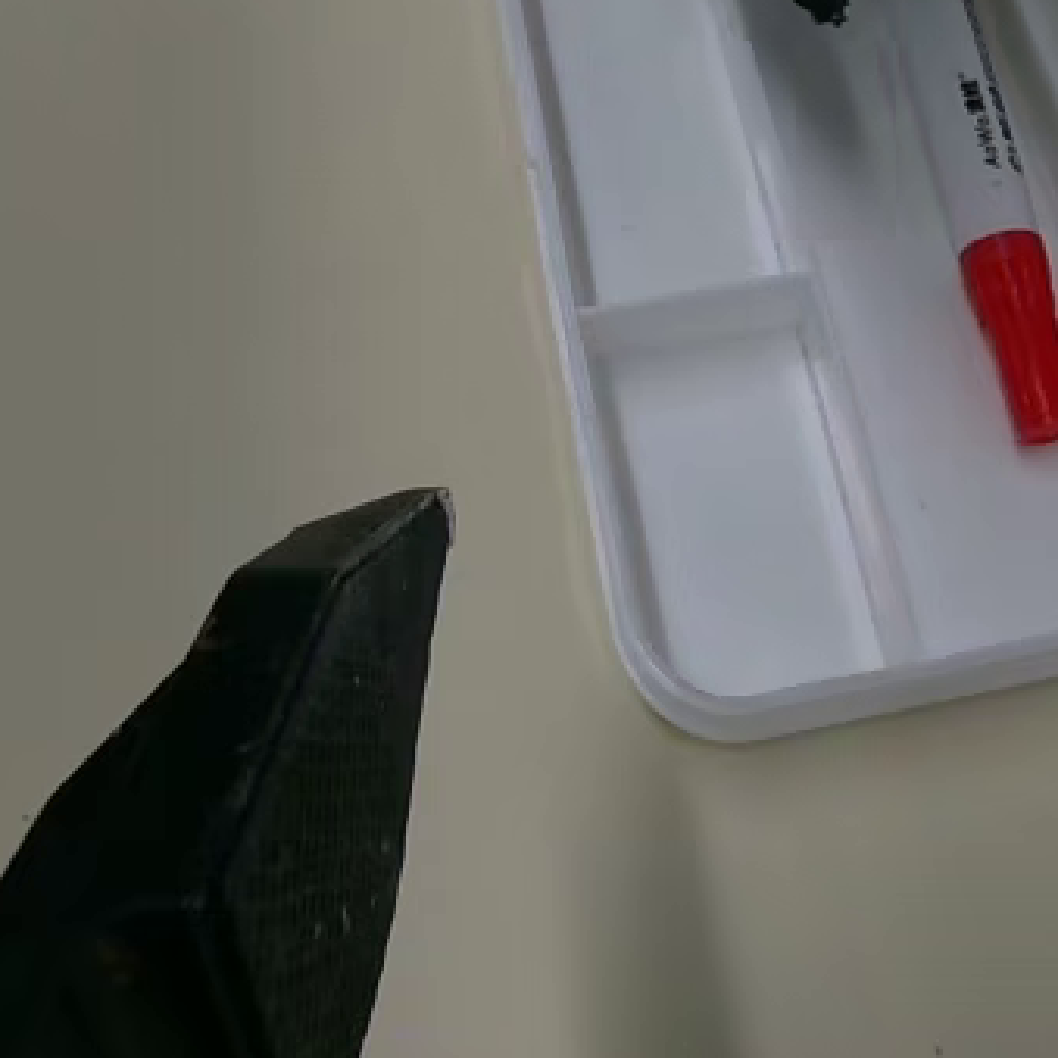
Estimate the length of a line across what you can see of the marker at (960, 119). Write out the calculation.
True size ≈ 1.3 cm
Edge pixels: (925, 130), (1003, 107)
Apparent size = √((1003 − 925)² + (130 − 107)²) = 81 px
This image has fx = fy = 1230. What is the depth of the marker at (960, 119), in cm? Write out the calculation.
Distance = focal length × true size / apparent size = 1230 × 1.3 / 81 = 19.7 cm
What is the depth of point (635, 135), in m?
0.209
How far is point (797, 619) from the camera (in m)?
0.179
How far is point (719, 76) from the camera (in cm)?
21.5
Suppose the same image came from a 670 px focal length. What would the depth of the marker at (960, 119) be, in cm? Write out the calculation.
Distance = focal length × true size / apparent size = 670 × 1.3 / 81 = 10.8 cm
